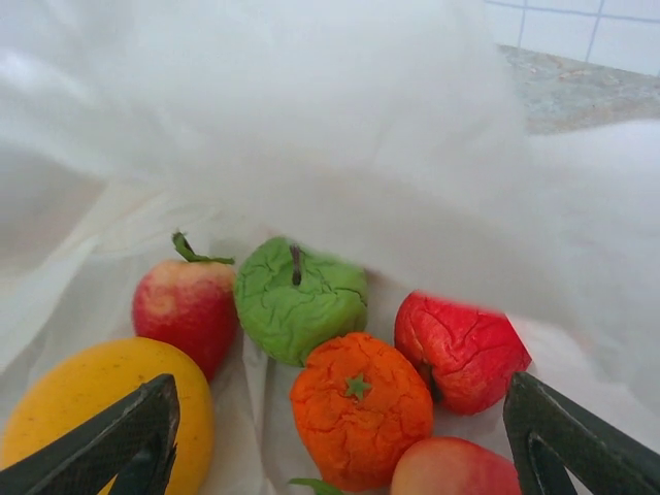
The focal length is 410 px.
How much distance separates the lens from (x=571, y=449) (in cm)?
6.8

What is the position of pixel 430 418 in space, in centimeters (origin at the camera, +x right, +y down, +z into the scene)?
(3.8, 6.7, 15.9)

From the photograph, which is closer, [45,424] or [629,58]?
[45,424]

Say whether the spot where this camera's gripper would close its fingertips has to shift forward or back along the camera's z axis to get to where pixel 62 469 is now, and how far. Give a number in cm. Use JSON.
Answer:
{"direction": "back", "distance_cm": 3.8}

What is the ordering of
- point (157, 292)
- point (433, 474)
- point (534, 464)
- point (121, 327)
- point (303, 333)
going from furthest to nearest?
point (121, 327), point (157, 292), point (303, 333), point (433, 474), point (534, 464)

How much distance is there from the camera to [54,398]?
0.477 ft

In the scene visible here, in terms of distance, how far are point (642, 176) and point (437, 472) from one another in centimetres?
25.4

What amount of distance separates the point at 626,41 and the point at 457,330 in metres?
0.402

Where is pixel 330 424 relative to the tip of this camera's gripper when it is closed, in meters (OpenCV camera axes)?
(-0.003, 0.033, 0.059)

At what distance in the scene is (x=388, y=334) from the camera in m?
0.224

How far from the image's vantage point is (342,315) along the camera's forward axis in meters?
0.183

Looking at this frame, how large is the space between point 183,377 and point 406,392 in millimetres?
90

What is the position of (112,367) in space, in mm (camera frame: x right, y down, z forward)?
(-86, 47, 156)

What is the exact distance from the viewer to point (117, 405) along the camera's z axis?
7.5cm

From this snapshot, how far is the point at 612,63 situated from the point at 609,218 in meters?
0.254

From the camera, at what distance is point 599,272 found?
9.00 inches

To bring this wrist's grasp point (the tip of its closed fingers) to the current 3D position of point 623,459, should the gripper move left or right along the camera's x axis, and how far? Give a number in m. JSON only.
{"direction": "right", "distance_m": 0.040}

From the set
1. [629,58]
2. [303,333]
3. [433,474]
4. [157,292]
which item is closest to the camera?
[433,474]

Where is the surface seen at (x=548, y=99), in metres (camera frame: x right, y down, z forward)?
(0.197, -0.136, 0.367)

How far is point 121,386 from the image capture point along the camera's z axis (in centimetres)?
15.0

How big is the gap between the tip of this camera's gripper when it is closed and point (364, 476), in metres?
0.075

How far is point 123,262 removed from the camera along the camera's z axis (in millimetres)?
297

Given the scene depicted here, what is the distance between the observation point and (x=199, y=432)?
0.160 meters

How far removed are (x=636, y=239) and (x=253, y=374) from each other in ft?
0.775

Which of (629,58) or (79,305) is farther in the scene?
(629,58)

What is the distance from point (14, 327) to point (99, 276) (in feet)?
0.202

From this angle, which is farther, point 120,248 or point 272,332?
point 120,248
